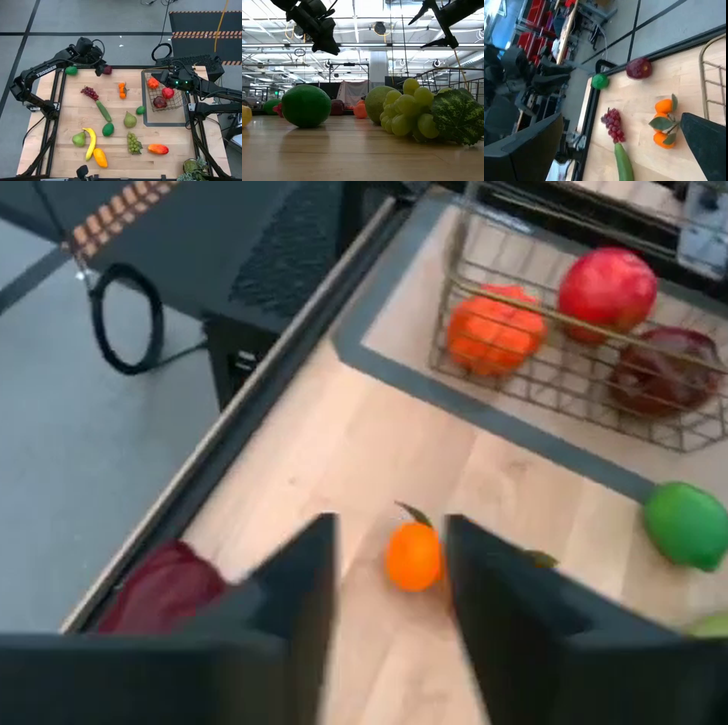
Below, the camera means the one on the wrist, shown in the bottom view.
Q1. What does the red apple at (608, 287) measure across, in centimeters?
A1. Approximately 8.0 cm.

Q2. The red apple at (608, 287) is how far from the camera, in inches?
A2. Maybe 16.6 in.

